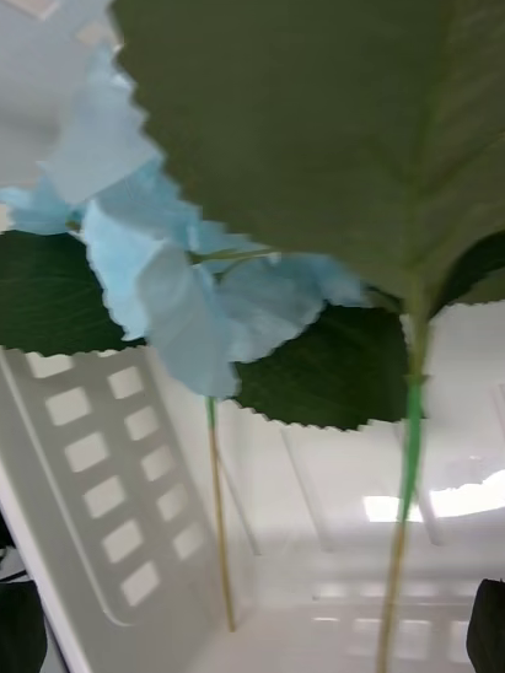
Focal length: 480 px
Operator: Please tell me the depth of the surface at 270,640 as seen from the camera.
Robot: 26 cm
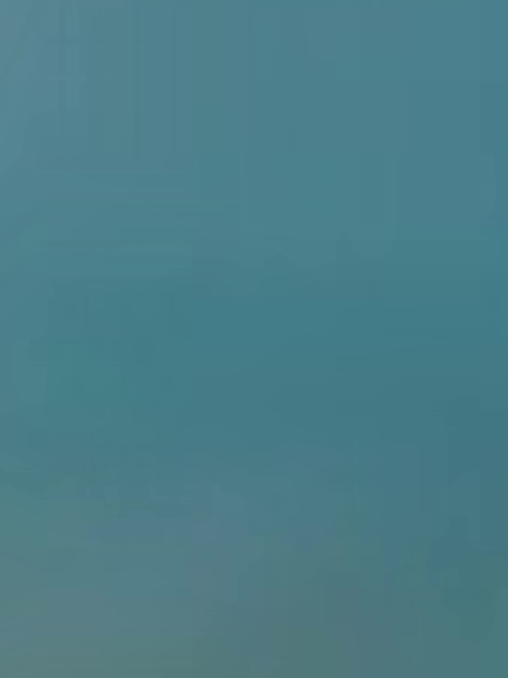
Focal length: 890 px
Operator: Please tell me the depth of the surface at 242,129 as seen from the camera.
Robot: 11 cm
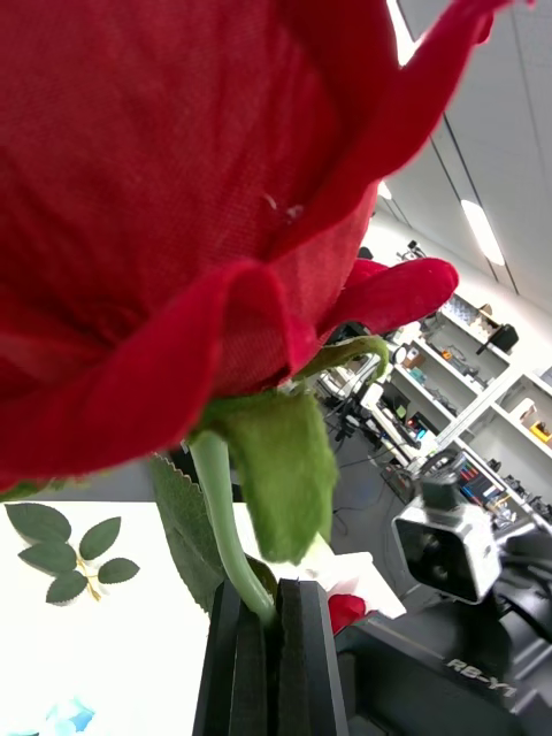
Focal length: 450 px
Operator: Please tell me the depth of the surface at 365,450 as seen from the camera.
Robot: 468 cm
